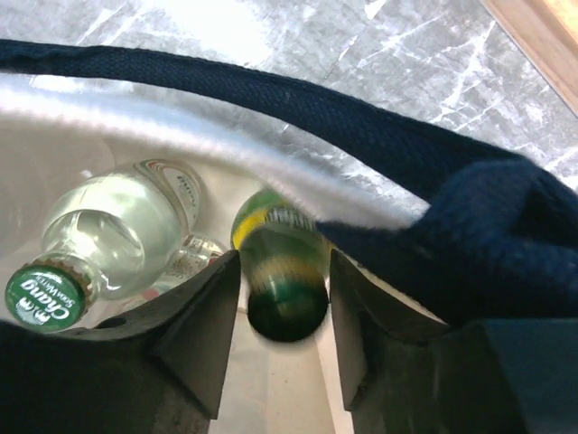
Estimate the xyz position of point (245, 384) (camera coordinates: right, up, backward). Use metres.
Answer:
(-0.037, -0.123, -0.256)

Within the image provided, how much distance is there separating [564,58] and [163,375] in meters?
0.318

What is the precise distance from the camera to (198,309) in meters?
0.092

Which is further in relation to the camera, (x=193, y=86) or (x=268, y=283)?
(x=193, y=86)

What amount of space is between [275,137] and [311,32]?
3.21 inches

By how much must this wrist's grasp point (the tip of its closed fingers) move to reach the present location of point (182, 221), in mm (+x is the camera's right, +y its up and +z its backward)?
(-62, 15, -64)

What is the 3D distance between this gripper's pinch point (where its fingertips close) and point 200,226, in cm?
16.1

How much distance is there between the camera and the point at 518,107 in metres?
0.290

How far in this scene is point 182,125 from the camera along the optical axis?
27.2 cm

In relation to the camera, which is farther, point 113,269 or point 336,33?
point 336,33

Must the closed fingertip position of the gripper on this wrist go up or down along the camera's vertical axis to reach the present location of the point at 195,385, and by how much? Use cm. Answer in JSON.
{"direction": "down", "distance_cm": 2.6}

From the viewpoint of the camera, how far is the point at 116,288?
168 millimetres

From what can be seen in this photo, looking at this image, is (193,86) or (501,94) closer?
(193,86)

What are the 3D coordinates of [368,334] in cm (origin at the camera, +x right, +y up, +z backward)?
(1.5, -2.5, -7.2)

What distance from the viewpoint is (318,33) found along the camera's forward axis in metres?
0.261

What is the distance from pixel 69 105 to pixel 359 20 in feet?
0.735

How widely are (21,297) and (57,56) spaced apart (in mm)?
199

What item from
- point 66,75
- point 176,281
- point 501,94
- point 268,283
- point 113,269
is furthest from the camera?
point 501,94

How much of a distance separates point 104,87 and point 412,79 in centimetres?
23.3

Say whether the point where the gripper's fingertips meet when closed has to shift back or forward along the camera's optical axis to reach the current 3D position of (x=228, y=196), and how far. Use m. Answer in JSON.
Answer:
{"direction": "forward", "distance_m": 0.140}

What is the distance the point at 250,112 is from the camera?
273mm

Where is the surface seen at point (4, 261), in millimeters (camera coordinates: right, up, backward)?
(-140, -23, -169)

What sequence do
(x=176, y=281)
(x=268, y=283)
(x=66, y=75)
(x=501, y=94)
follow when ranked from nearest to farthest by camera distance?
(x=268, y=283)
(x=176, y=281)
(x=66, y=75)
(x=501, y=94)

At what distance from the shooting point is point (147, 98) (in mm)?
265

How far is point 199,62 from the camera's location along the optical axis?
10.07 inches

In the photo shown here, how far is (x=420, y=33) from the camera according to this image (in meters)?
0.266

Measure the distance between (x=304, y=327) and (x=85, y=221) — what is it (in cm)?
10.9
